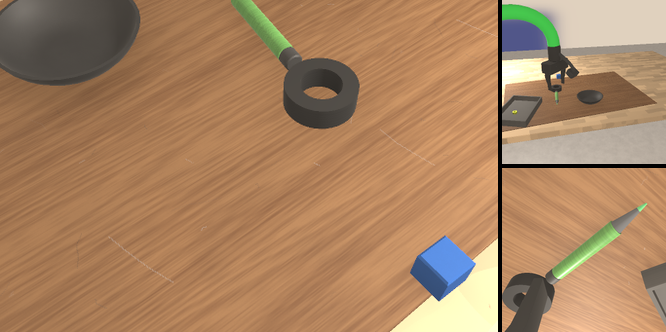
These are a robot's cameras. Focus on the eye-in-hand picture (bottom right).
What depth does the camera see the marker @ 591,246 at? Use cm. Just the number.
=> 15.8
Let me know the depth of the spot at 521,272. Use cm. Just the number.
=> 20.3
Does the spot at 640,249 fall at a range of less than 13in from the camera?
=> Yes.
